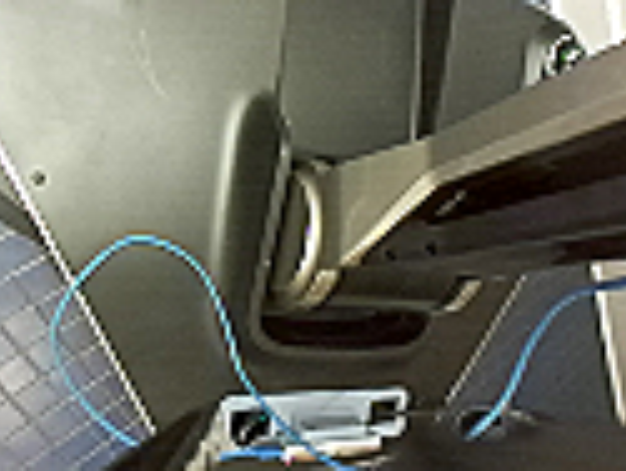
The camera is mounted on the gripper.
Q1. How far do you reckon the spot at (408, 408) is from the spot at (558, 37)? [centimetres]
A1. About 46.7 centimetres

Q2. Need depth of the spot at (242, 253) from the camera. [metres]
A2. About 0.376 metres

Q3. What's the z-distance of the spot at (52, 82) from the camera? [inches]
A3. About 12.2 inches

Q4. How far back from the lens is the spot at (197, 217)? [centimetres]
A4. About 36.7 centimetres

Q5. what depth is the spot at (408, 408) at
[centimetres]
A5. About 50.9 centimetres

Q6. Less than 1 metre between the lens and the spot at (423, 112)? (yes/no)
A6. Yes

